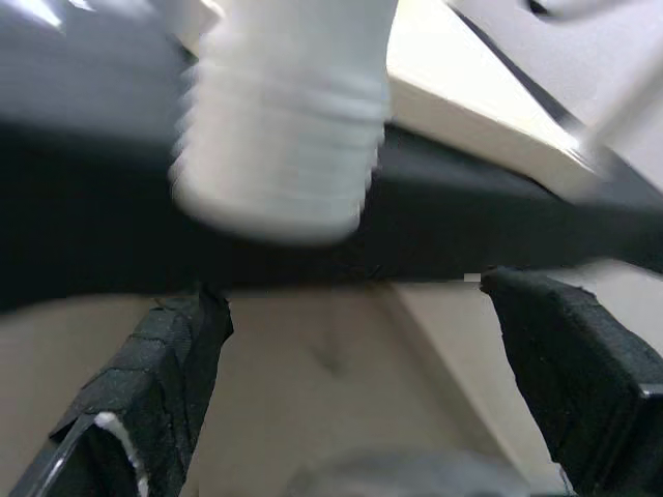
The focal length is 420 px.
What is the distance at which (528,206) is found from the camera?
1.215ft

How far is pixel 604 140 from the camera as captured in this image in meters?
0.39

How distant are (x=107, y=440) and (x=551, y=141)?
0.42m

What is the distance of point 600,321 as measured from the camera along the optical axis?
0.07m

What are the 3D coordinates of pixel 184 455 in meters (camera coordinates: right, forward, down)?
(-0.028, 0.077, 0.038)

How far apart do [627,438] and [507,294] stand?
38mm

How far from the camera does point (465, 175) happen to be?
1.093ft

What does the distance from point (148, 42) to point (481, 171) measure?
26.6 centimetres

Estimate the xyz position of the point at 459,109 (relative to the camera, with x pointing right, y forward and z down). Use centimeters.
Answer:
(10.1, 34.6, -11.4)

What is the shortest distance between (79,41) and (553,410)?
11.28 inches

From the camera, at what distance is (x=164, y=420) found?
69mm

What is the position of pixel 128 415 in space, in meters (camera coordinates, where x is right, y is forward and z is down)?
(-0.030, 0.060, 0.024)

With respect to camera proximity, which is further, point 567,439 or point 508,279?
point 508,279

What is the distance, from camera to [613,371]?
2.49 inches

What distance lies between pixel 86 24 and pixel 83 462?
285 millimetres

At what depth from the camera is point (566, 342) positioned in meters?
0.07

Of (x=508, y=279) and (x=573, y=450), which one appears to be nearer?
(x=573, y=450)

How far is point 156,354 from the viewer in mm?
68

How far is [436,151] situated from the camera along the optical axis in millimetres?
344
